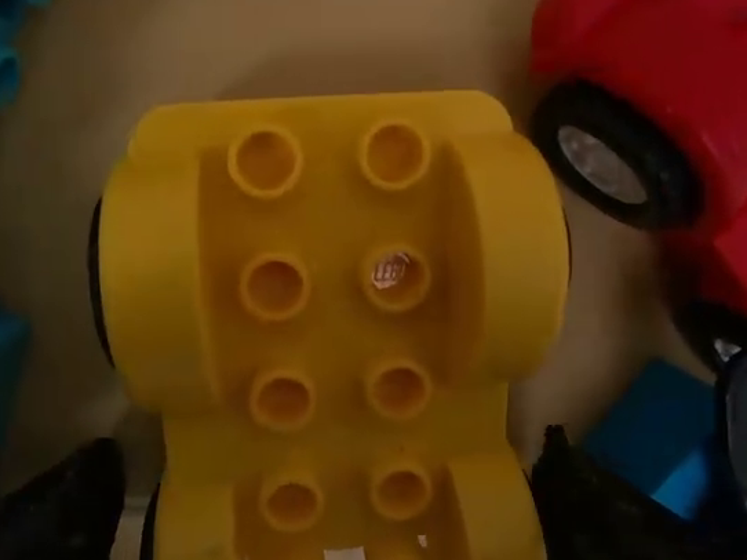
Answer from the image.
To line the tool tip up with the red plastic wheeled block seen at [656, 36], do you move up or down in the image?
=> Up
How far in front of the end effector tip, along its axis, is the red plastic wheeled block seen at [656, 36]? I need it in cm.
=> 0.9 centimeters
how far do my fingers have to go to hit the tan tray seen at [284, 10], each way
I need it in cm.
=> Left by 0.7 centimeters, then up by 7.3 centimeters, then forward by 2.6 centimeters
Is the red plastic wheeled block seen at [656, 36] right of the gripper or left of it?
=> Right
